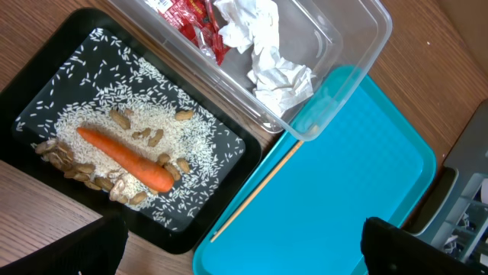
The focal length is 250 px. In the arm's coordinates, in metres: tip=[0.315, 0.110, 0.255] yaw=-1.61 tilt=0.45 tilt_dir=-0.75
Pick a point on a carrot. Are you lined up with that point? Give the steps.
Carrot: at (125, 159)
Spot straight below the gripper: (188, 140)
Gap right in the image ≈ -0.077 m
Gap up in the image ≈ -0.017 m
Image right, in the arm's axes = (cos(yaw), sin(yaw)) = (cos(-1.61), sin(-1.61)) = (-0.039, -0.999)
Image up, in the arm's axes = (-sin(yaw), cos(yaw)) = (0.999, -0.039)
Move = gap right × image right + gap up × image up = -0.077 × (-0.039, -0.999) + (-0.017) × (0.999, -0.039) = (-0.014, 0.078) m
Goal = tip + move = (0.315, 0.110) + (-0.014, 0.078) = (0.301, 0.188) m
Distance to move = √((-0.014)² + 0.078²) = 0.079 m
Lined up (within 0.02 m)? 0.079 ≥ 0.02, so no
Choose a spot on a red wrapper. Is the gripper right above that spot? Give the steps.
Red wrapper: at (191, 18)
Spot straight below the gripper: (188, 140)
Gap right in the image ≈ 0.004 m
Gap up in the image ≈ 0.154 m
Image right, in the arm's axes = (cos(yaw), sin(yaw)) = (cos(-1.61), sin(-1.61)) = (-0.039, -0.999)
Image up, in the arm's axes = (-sin(yaw), cos(yaw)) = (0.999, -0.039)
Move = gap right × image right + gap up × image up = 0.004 × (-0.039, -0.999) + 0.154 × (0.999, -0.039) = (0.154, -0.010) m
Goal = tip + move = (0.315, 0.110) + (0.154, -0.010) = (0.469, 0.100) m
Distance to move = √(0.154² + (-0.010)²) = 0.154 m
Lined up (within 0.02 m)? 0.154 ≥ 0.02, so no
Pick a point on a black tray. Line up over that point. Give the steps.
Black tray: at (46, 76)
Spot straight below the gripper: (188, 140)
Gap right in the image ≈ -0.160 m
Gap up in the image ≈ 0.080 m
Image right, in the arm's axes = (cos(yaw), sin(yaw)) = (cos(-1.61), sin(-1.61)) = (-0.039, -0.999)
Image up, in the arm's axes = (-sin(yaw), cos(yaw)) = (0.999, -0.039)
Move = gap right × image right + gap up × image up = -0.160 × (-0.039, -0.999) + 0.080 × (0.999, -0.039) = (0.086, 0.157) m
Goal = tip + move = (0.315, 0.110) + (0.086, 0.157) = (0.401, 0.267) m
Distance to move = √(0.086² + 0.157²) = 0.179 m
Lined up before the move (within 0.02 m)? 0.179 ≥ 0.02, so no
